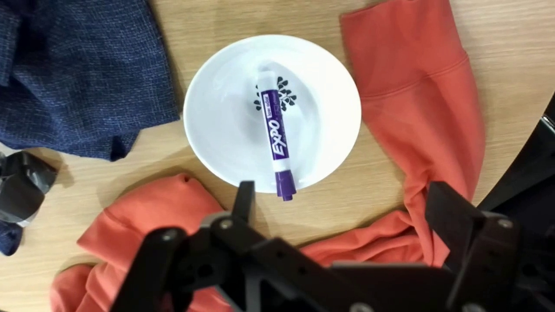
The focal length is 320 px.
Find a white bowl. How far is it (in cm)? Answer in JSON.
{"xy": [318, 93], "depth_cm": 30.2}
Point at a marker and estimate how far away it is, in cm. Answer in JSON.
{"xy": [269, 93], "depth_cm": 29.0}
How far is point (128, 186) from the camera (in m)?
0.382
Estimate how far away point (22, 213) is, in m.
0.338
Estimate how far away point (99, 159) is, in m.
0.360
